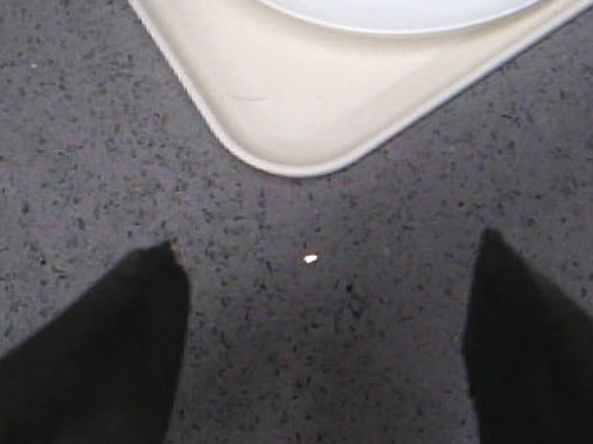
The z-distance from the camera to the point at (529, 167) is 0.263m.
The point at (5, 64) has a depth from the camera of 0.296m.
In this image, the depth of the point at (115, 27) is roughly 0.295m.
Along the camera's viewing axis, the point at (422, 95) is 0.273m out.
